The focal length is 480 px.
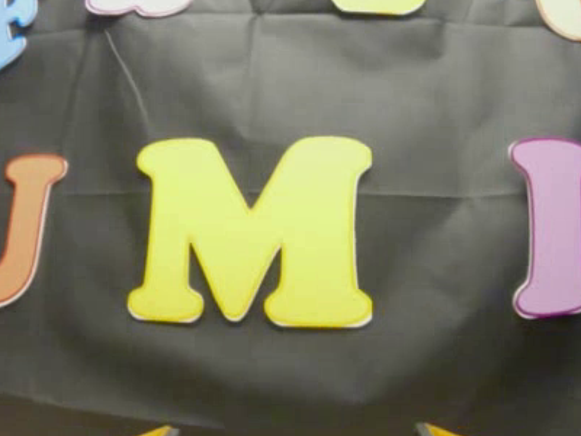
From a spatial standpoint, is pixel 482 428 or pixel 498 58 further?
pixel 498 58

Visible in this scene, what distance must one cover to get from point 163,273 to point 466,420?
0.530m

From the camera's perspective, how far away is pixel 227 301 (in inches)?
25.74

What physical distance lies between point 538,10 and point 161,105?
2.671ft

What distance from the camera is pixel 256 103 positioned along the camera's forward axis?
2.442 feet

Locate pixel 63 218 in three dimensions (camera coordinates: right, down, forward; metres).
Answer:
(-0.366, -0.003, 0.687)

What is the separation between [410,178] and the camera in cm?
70.4

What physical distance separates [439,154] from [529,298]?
0.296 m

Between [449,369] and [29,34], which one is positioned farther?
[29,34]

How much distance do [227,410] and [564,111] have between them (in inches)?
32.05

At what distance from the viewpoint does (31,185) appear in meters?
0.686

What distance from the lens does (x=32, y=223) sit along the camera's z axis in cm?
67.1

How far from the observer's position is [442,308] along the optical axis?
0.640 metres

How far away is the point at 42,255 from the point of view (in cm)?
66.9

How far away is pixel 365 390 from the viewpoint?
609 mm

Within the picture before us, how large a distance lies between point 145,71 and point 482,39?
25.23 inches

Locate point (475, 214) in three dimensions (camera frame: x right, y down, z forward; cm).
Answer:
(28.7, -0.9, 68.1)

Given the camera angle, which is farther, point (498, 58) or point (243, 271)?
point (498, 58)

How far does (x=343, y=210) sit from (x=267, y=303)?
0.627 ft

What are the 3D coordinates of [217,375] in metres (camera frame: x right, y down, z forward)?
(-0.105, 0.253, 0.622)

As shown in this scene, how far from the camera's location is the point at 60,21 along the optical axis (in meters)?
0.777
